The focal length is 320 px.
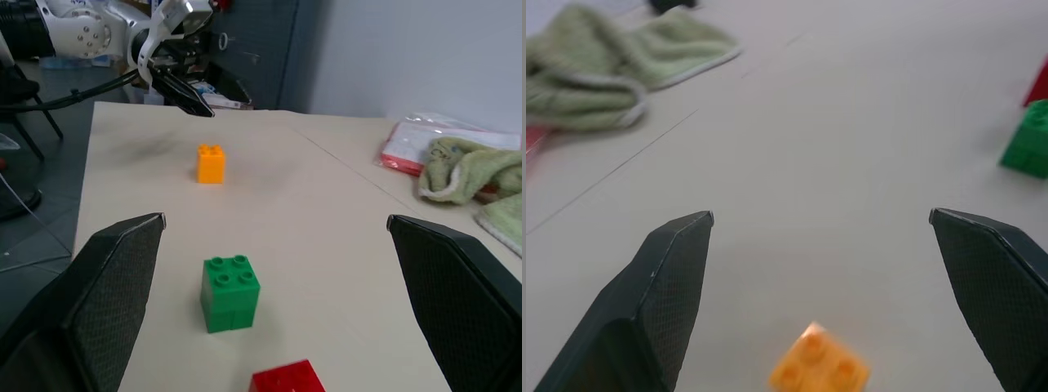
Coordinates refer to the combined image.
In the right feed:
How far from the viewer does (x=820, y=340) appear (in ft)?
0.42

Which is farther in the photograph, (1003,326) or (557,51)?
(557,51)

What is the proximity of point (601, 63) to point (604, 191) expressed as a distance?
161mm

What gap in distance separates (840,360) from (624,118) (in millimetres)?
326

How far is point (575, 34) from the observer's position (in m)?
0.35

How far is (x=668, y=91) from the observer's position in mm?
373

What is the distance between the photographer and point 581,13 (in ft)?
1.35

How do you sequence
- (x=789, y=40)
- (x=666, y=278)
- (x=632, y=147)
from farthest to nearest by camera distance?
(x=789, y=40)
(x=632, y=147)
(x=666, y=278)

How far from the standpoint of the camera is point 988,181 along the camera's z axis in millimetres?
219

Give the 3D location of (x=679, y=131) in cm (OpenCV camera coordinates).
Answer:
(-10.4, -6.5, 31.3)

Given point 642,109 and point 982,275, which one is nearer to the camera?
point 982,275

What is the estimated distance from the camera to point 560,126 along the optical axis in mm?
323

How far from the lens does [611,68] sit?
343mm

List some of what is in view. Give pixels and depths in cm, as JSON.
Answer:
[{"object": "orange cube", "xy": [819, 367], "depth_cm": 12.3}]

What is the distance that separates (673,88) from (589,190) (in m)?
0.17

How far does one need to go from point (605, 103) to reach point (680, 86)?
0.273 ft

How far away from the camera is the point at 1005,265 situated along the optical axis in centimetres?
6.7

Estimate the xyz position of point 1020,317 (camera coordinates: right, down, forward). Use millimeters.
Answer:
(47, 24, 63)
